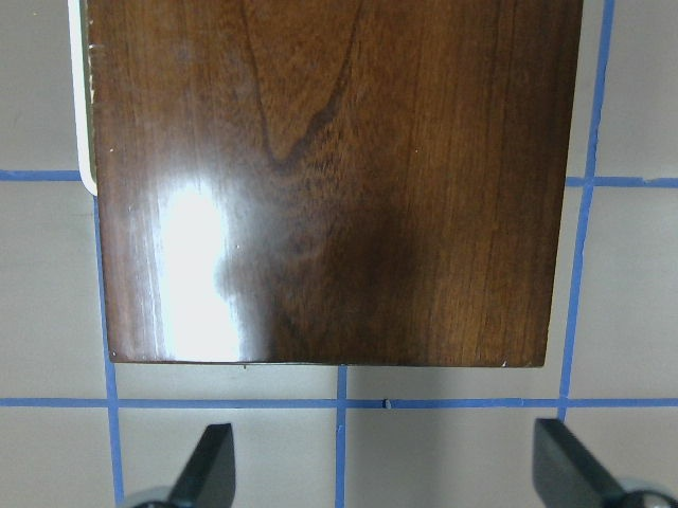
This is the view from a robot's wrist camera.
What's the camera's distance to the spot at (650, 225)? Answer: 50.5 centimetres
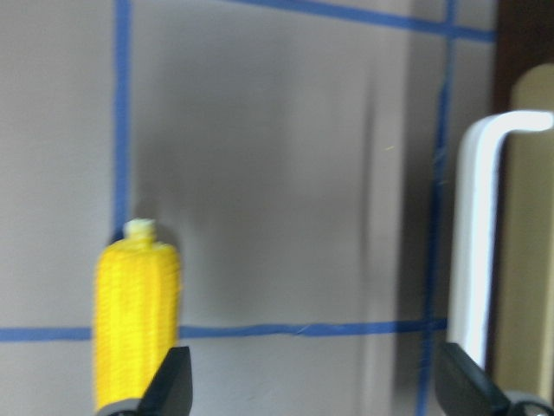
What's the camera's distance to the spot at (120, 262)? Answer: 23.8 centimetres
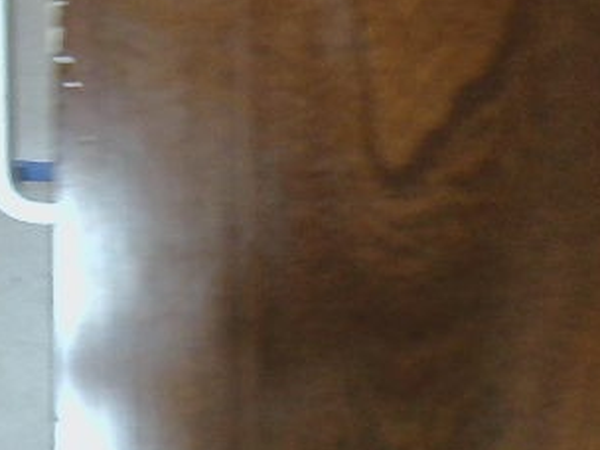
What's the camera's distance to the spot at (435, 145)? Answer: 27.6 centimetres
